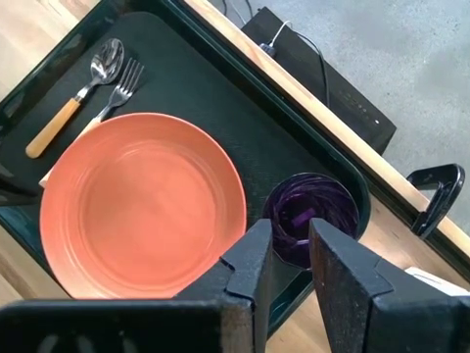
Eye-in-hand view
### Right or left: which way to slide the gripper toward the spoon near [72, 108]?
Left, judging by the image.

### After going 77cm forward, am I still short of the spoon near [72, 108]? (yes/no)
no

